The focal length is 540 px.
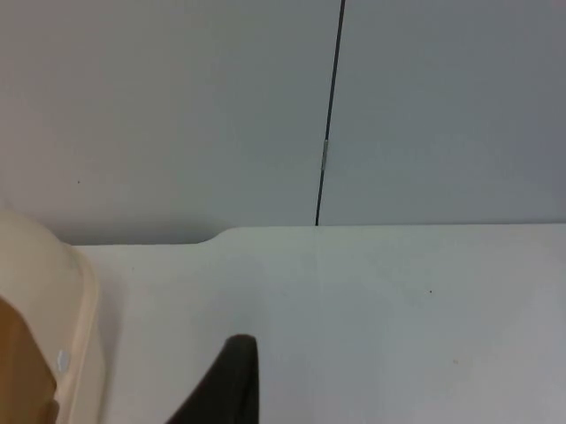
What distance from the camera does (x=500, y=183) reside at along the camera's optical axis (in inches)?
27.13

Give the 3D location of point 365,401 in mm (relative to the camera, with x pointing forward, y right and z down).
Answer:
(548, 84, 176)

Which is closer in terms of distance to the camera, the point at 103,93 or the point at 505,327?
the point at 103,93

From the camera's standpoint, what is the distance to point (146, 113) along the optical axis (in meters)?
0.58

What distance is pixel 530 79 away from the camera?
1.896ft

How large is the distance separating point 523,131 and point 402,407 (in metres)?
0.34

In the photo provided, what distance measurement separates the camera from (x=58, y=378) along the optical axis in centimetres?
40.5

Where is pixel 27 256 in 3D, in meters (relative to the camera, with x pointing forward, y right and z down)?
(0.414, -0.193, 0.022)

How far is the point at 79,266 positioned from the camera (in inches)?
19.25

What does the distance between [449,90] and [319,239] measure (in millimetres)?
246

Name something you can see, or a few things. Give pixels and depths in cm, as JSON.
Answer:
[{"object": "cream box", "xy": [52, 300], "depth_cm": 42.2}, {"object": "grey wall", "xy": [177, 107], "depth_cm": 58.1}]

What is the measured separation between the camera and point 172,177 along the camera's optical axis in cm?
65.4

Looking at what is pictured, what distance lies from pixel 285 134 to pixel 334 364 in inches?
10.27

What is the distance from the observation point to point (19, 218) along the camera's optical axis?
445mm

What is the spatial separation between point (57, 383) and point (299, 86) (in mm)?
363

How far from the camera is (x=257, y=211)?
705mm

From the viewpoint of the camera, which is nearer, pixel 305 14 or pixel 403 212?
pixel 305 14

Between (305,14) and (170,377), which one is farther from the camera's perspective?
(170,377)
